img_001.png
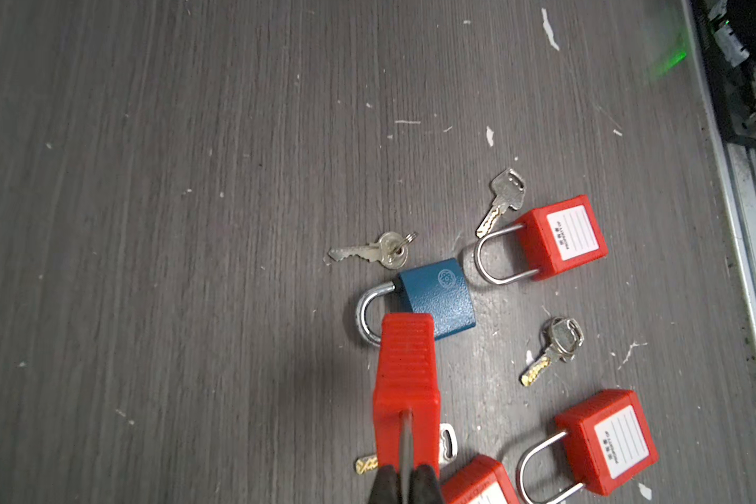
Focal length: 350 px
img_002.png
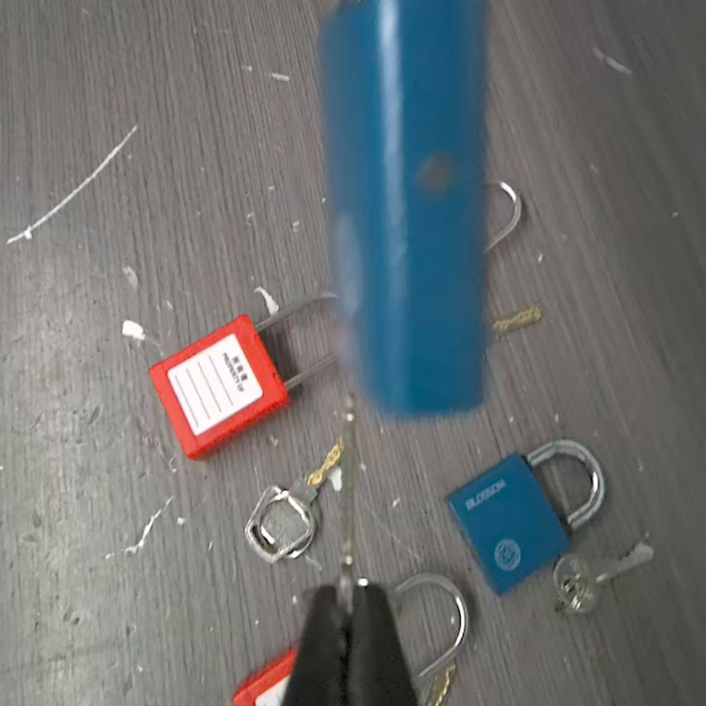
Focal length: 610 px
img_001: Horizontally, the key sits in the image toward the right.
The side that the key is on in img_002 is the right.
